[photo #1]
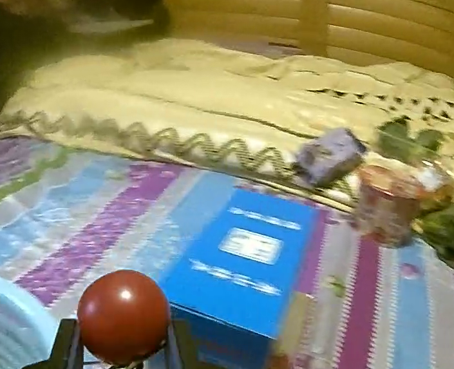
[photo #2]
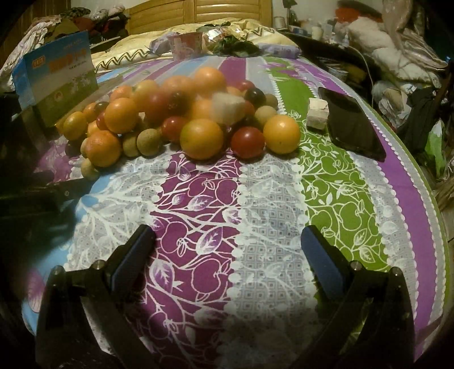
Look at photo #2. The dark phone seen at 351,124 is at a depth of 6 inches.
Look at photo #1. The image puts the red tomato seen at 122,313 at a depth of 4 inches.
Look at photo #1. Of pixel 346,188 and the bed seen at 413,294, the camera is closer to the bed seen at 413,294.
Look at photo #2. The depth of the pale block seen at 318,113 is 6 inches.
